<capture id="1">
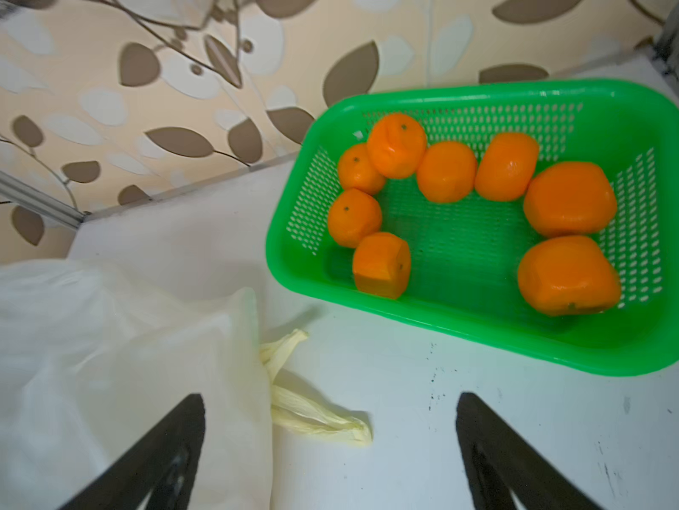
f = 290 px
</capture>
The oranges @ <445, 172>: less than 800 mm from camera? yep
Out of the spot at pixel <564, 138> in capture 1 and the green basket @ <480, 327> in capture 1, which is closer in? the green basket @ <480, 327> in capture 1
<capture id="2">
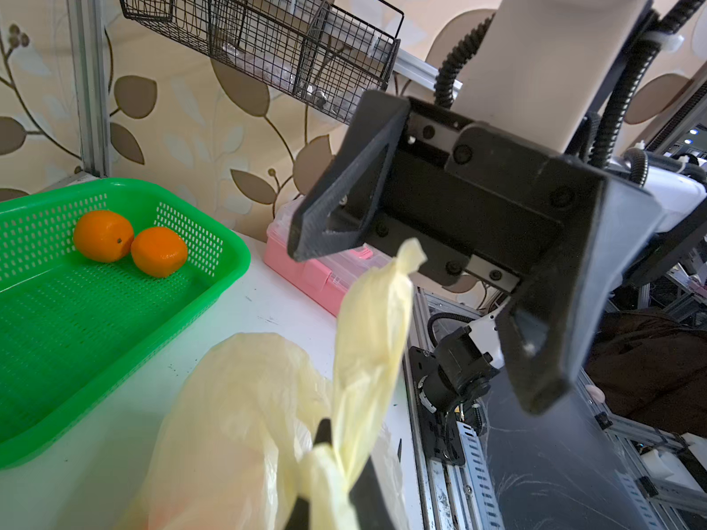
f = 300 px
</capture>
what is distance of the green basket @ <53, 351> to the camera approximately 342 mm
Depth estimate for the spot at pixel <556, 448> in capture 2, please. approximately 588 mm
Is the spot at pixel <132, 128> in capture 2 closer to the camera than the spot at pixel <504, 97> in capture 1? nope
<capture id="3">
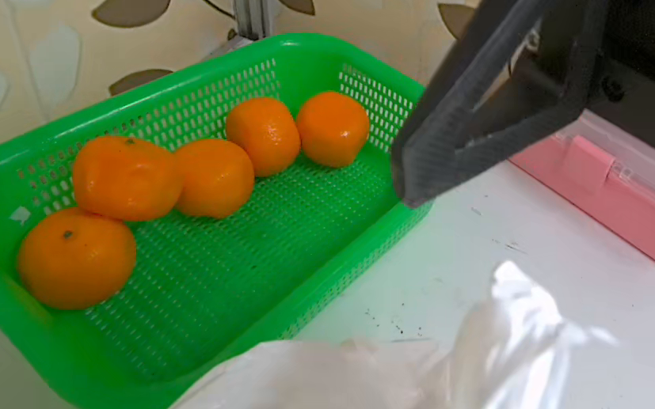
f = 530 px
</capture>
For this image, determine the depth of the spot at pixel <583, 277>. approximately 491 mm
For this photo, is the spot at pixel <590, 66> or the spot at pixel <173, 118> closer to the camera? the spot at pixel <590, 66>
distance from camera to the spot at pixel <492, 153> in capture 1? approximately 331 mm
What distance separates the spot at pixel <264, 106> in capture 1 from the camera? approximately 467 mm
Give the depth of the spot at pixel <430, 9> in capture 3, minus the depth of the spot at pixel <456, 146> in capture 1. 340 mm
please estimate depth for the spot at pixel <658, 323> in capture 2 approximately 1114 mm
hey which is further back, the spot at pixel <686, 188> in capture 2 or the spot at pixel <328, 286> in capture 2 the spot at pixel <328, 286> in capture 2
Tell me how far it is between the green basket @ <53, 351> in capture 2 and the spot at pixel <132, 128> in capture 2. approximately 463 mm
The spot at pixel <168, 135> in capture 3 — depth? approximately 553 mm
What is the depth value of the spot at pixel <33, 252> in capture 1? approximately 626 mm
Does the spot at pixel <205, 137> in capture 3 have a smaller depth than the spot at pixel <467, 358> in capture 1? nope
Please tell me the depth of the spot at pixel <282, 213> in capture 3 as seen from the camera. approximately 558 mm
